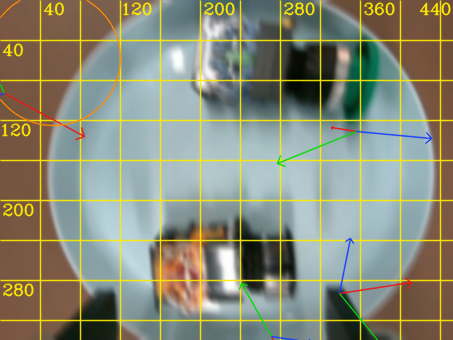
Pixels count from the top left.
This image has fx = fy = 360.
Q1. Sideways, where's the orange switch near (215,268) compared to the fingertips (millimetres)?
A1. To be in line with the orange switch near (215,268), the fingertips should slide 3 mm left.

